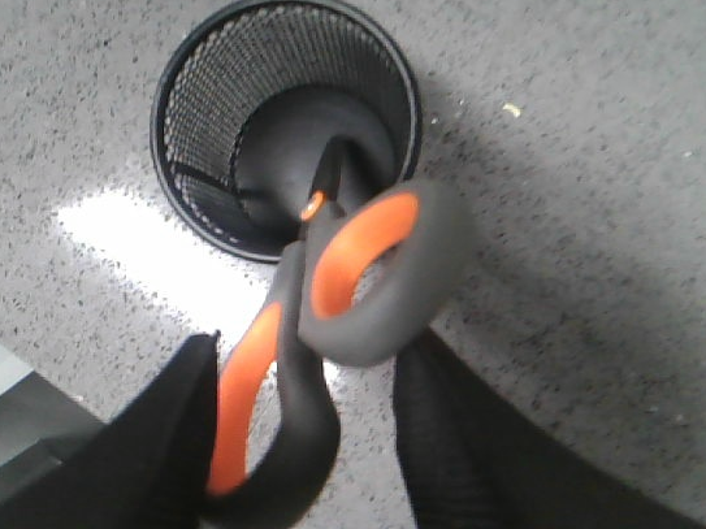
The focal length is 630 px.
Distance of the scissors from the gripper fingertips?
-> 0.022 m
